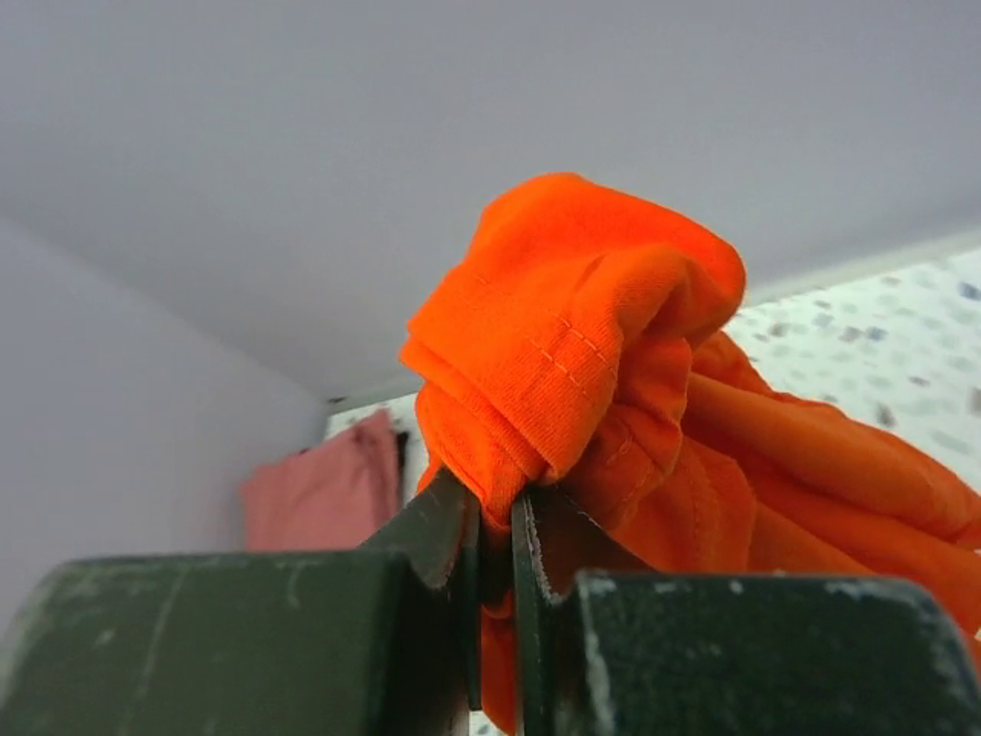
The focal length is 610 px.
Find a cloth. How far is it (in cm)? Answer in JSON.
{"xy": [325, 497], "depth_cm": 85.9}
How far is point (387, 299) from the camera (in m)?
0.832
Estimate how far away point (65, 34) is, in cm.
53.6
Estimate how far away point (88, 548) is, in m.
0.761
